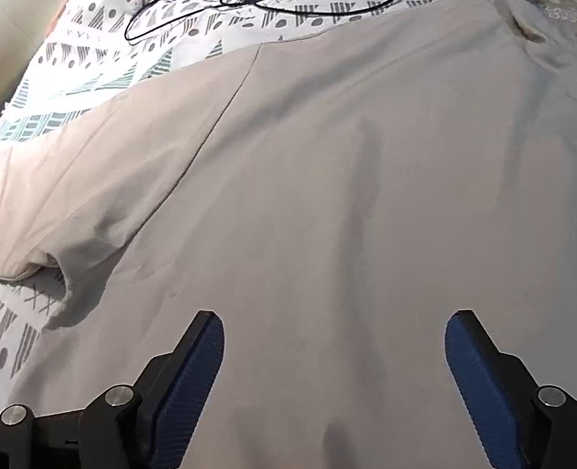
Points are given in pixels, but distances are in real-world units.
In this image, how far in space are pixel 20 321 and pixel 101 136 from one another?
0.709 feet

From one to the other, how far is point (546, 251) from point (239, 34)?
40.3 cm

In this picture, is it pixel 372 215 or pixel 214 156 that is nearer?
pixel 372 215

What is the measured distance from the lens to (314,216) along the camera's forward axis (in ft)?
0.75

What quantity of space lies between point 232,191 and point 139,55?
400 millimetres

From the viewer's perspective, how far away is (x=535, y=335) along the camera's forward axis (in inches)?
5.81

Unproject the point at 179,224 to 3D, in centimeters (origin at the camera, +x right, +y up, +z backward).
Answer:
(-7.5, 0.6, -26.3)

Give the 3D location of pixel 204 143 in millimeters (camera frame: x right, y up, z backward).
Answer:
(-69, 73, -308)

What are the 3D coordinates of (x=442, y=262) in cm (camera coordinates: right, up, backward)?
(7.7, -1.5, -18.6)

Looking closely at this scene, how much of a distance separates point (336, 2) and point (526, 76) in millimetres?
264

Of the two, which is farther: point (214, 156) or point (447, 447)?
point (214, 156)

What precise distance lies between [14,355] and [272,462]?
226 millimetres

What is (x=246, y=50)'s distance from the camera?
387mm

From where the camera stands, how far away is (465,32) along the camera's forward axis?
11.15 inches

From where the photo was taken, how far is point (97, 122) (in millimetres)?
421

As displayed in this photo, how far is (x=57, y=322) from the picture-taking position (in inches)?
9.40

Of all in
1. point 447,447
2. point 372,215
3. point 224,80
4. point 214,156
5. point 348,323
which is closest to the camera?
point 447,447

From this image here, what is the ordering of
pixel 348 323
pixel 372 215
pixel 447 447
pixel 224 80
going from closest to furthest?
pixel 447 447 → pixel 348 323 → pixel 372 215 → pixel 224 80

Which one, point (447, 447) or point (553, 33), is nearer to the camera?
point (447, 447)

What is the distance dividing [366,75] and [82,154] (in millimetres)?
305

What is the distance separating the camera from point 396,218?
0.688ft

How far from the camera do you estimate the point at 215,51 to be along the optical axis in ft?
1.39

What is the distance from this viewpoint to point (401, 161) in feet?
0.76
